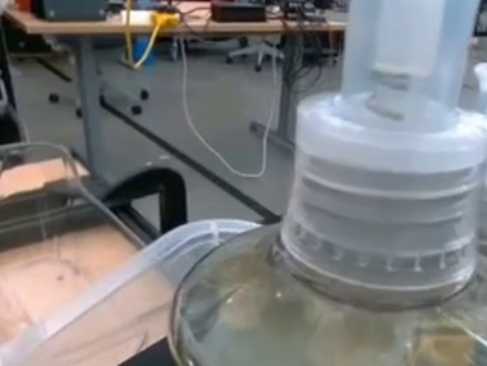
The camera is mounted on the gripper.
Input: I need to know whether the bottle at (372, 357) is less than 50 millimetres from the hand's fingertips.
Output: yes
